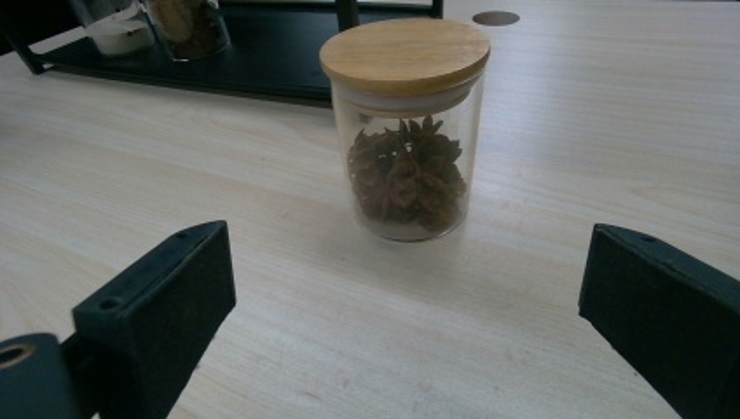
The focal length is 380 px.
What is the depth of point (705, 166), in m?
0.21
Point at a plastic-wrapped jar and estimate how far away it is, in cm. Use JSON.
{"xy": [404, 65], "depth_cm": 13.7}
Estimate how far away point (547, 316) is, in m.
0.15
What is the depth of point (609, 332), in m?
0.09
